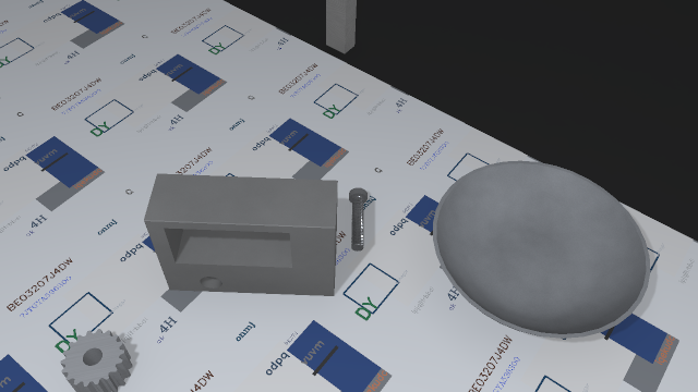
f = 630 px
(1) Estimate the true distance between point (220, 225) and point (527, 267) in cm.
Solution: About 24.3 centimetres
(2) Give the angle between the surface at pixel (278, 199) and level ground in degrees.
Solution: About 0 degrees
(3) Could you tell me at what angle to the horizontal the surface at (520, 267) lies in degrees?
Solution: About 0 degrees
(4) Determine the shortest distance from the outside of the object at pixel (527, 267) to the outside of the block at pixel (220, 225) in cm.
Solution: About 7.2 centimetres
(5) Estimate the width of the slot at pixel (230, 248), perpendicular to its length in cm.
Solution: About 4.3 centimetres
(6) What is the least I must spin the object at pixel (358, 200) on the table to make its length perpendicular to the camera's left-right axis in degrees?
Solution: About 1 degree
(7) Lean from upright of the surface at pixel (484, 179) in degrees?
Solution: About 33 degrees
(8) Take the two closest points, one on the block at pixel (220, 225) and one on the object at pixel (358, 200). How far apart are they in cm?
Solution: About 1.2 centimetres
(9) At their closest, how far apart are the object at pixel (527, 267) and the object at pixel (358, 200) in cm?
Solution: About 5.8 centimetres
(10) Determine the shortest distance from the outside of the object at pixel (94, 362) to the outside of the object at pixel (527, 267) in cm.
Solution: About 22.7 centimetres
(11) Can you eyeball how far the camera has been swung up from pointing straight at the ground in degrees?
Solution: About 39 degrees
